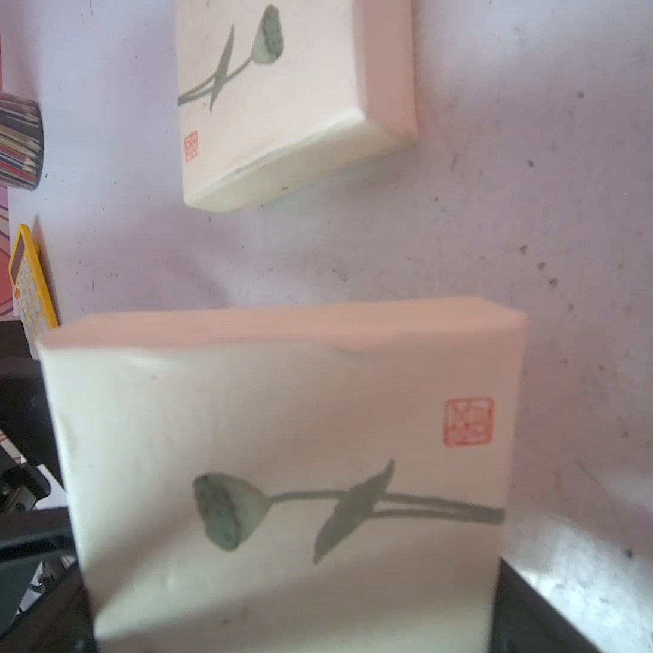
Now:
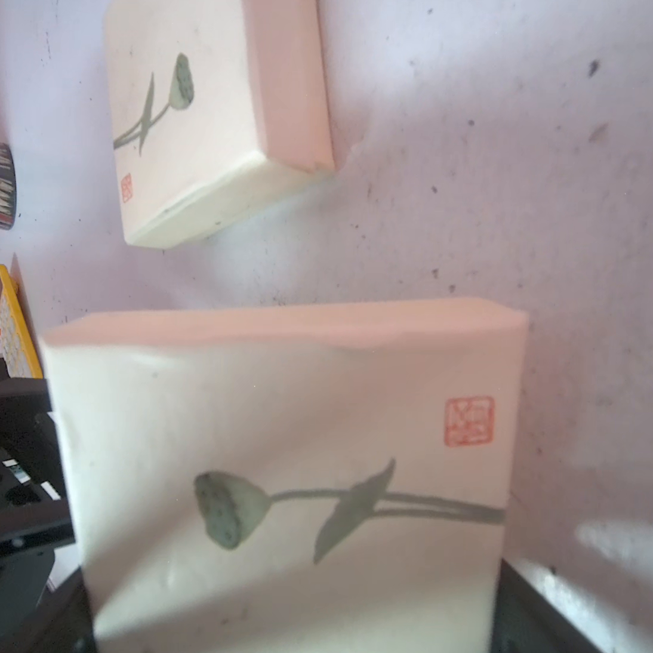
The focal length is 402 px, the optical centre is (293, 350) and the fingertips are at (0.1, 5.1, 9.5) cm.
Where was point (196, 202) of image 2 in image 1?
[273, 163]
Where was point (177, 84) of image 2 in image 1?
[263, 37]
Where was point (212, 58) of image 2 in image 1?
[309, 10]
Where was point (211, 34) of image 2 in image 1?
out of view
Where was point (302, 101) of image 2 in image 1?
[396, 64]
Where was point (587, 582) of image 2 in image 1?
out of view
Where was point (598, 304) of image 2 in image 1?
out of view
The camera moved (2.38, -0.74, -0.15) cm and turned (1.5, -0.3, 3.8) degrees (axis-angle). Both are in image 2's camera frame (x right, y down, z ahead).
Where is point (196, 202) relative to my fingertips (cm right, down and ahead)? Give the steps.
Same point in image 1: (273, 163)
Lens distortion: small
Without the rotation = (273, 163) rotated by (-1.5, 0.3, -3.8) degrees = (263, 177)
Parallax in x = 263 − 196 = 67 px
Pixels from centre = 263 − 293 = -30 px
Depth = (focal length × move right − pixels from centre × move ahead) ÷ parallax = (402 × 2.38 − (-30) × (-0.15)) ÷ 67 = (956.76 − 4.5) ÷ 67 = 952.26 ÷ 67 = 14.2 cm
Right of the camera ≈ -3.4 cm
Down from the camera ≈ -4.9 cm
From the fingertips = (right, down, depth) − fingertips = (-3.4, -4.9, 14.2) − (0.1, 5.1, 9.5) = (-3.5, -10.0, 4.7) cm
Would the fingertips close on that exact spot? no
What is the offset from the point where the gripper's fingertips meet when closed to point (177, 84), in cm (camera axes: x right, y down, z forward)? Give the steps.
Same point in image 1: (263, 37)
Lens distortion: small
Without the rotation = (263, 37) rotated by (-1.5, 0.3, -3.8) degrees = (246, 56)
Parallax in x = 246 − 177 = 69 px
Pixels from centre = 246 − 293 = -47 px
Depth = (focal length × move right − pixels from centre × move ahead) ÷ parallax = (402 × 2.38 − (-47) × (-0.15)) ÷ 69 = (956.76 − 7.05) ÷ 69 = 949.71 ÷ 69 = 13.8 cm
Right of the camera ≈ -4.0 cm
Down from the camera ≈ -8.5 cm
From the fingertips = (right, down, depth) − fingertips = (-4.0, -8.5, 13.8) − (0.1, 5.1, 9.5) = (-4.1, -13.6, 4.3) cm
Would the fingertips close on that exact spot? no
